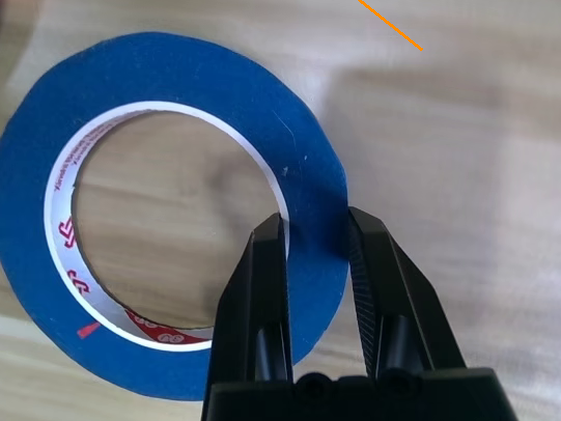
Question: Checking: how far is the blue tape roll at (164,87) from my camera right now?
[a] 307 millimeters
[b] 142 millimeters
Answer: [b] 142 millimeters

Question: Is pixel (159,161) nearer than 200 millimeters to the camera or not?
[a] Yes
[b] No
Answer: [a] Yes

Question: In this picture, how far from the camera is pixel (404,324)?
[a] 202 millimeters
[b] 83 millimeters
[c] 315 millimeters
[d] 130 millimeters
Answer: [b] 83 millimeters

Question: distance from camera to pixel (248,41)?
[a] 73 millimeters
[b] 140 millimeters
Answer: [b] 140 millimeters

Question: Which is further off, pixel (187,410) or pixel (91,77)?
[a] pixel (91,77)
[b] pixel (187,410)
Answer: [b] pixel (187,410)

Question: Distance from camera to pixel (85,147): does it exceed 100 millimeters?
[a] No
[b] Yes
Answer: [b] Yes

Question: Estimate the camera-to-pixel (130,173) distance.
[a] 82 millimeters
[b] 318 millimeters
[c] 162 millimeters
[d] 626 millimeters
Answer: [c] 162 millimeters

